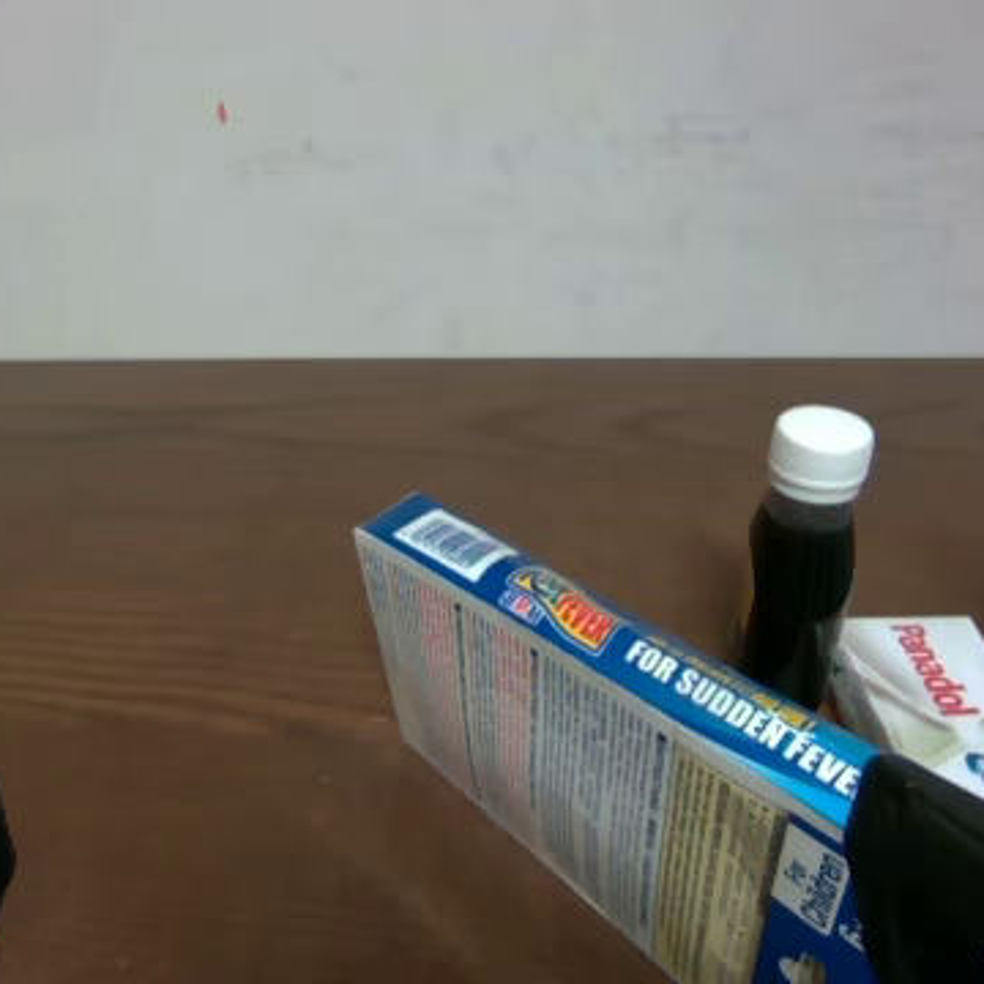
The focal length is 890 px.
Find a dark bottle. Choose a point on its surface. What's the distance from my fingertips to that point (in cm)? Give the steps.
Where the fingertips would meet: at (396, 807), depth ≈ 9.5 cm
Dark bottle: at (821, 446), depth ≈ 27.1 cm
Forward = object depth - fingertip depth = 27.1 - 9.5 = 17.6 cm
Right of the fingertips ≈ 12.8 cm
Down from the fingertips ≈ -4.8 cm
Total distance = √(forward² + right² + down²) = √(17.6² + 12.8² + (-4.8)²) = 22.3 cm
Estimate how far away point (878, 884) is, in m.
0.09
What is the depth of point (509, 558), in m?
0.24
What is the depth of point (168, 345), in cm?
63.6
